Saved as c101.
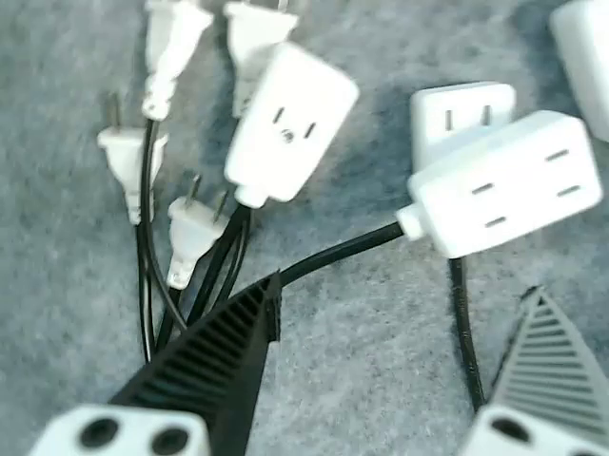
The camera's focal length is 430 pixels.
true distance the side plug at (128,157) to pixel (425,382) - 6.9 in
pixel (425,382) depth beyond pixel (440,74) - 1.5 in
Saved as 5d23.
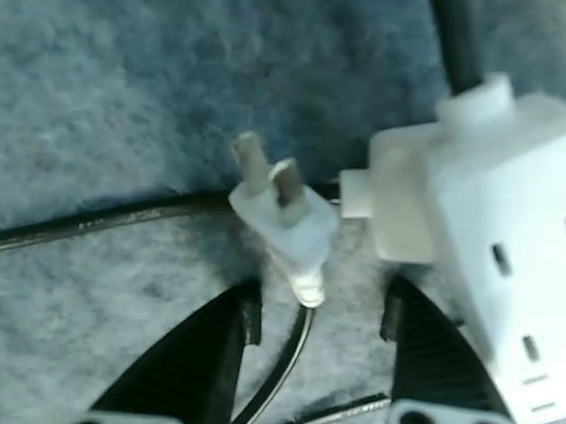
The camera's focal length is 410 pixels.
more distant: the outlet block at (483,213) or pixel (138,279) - pixel (138,279)
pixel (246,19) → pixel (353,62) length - 1.0 in
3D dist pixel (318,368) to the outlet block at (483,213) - 3.2 in
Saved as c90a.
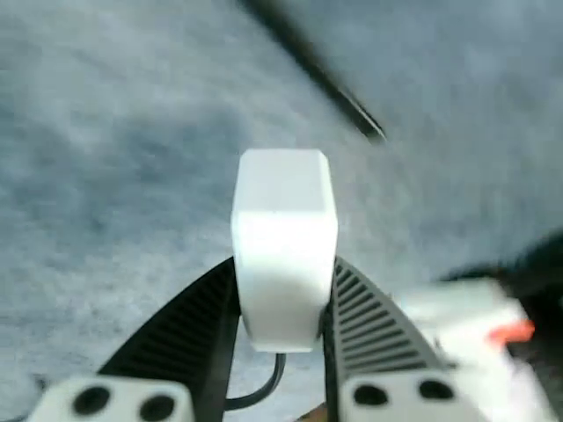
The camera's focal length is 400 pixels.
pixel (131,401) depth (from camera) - 2.8 in
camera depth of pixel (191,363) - 3.4 in
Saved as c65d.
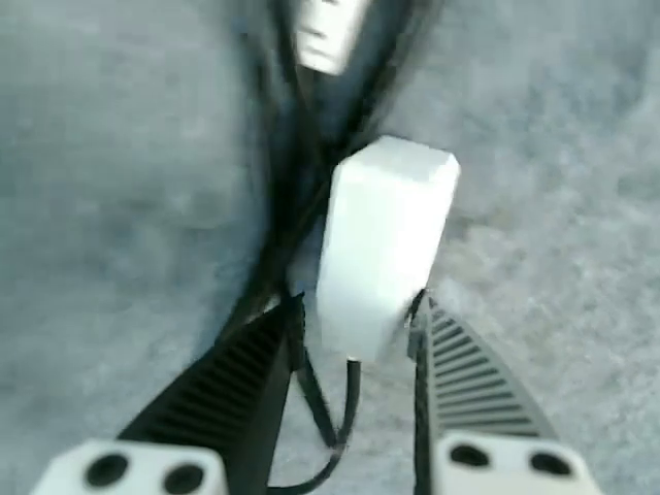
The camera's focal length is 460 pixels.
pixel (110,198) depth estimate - 5.4 in
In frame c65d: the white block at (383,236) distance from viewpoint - 4.6 in
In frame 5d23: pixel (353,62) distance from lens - 3.7 in
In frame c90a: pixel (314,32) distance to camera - 5.0 in
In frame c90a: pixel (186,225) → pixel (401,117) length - 3.7 in
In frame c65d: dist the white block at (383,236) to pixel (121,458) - 2.9 in
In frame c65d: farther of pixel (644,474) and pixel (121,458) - pixel (644,474)
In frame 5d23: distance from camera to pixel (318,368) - 5.1 in
